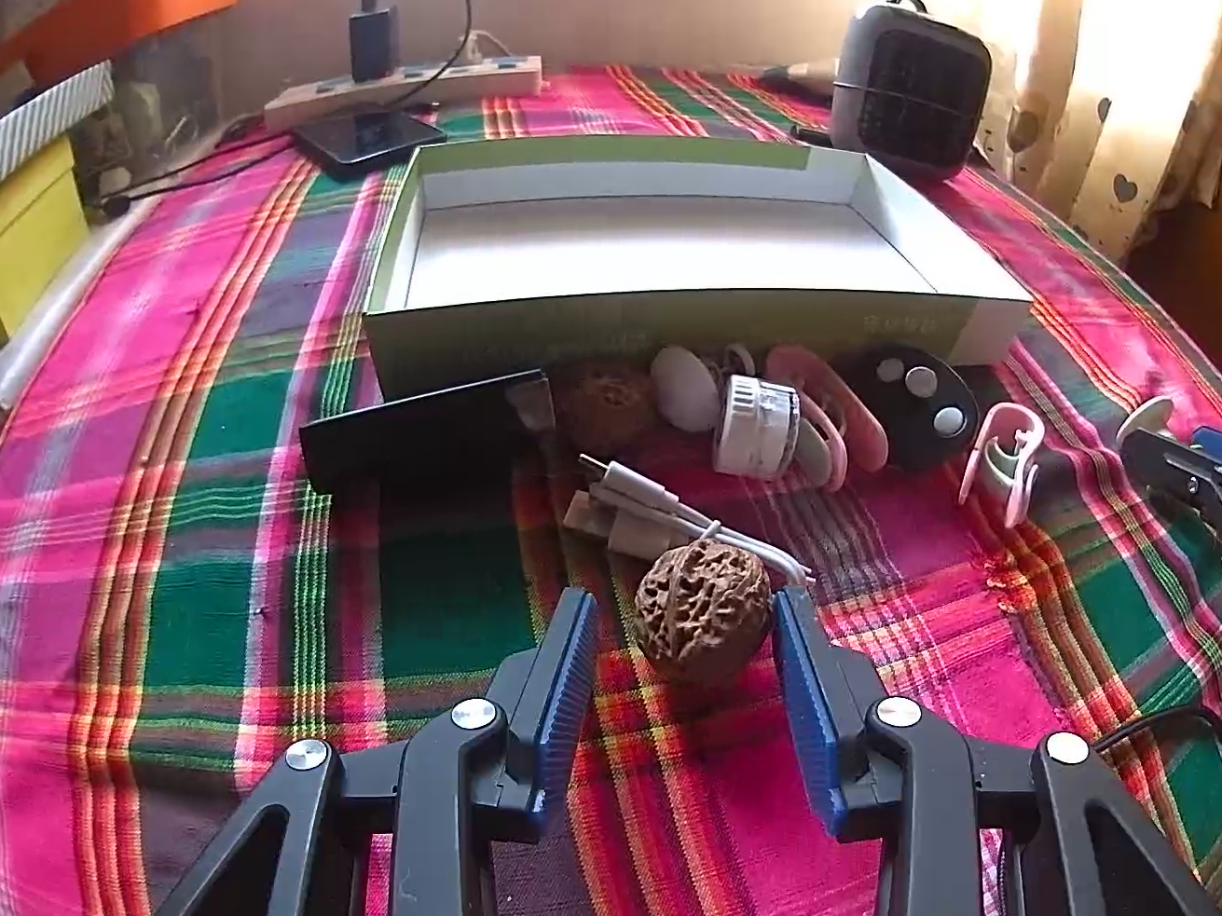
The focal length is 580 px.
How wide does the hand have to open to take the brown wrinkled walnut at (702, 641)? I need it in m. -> 0.027
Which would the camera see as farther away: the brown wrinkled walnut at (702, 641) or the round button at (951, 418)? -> round button
